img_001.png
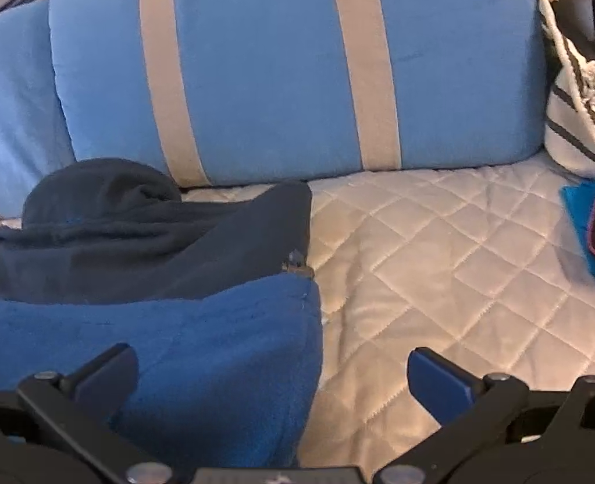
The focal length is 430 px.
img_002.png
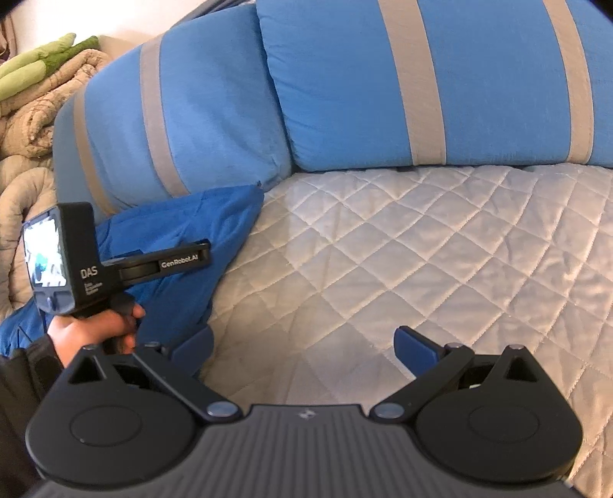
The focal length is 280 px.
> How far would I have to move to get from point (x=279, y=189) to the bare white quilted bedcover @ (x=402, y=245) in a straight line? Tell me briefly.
19.5 cm or so.
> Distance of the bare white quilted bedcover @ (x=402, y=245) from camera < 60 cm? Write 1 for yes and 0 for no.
1
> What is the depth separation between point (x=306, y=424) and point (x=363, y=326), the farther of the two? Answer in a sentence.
That's about 15.8 cm.
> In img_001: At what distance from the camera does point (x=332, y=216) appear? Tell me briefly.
38.6 cm or so.
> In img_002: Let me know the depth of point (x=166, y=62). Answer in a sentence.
That's 31.1 cm.
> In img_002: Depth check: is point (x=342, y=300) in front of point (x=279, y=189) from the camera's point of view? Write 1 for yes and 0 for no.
1
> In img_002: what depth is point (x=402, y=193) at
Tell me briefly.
About 29.8 cm from the camera.
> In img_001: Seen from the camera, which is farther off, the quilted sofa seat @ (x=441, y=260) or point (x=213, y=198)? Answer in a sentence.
Point (x=213, y=198) is the farther one.
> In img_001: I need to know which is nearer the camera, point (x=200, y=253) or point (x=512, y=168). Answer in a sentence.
That would be point (x=200, y=253).
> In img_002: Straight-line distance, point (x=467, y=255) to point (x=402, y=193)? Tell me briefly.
Best guess: 11.1 cm.
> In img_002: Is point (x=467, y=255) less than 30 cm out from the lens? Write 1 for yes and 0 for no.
1
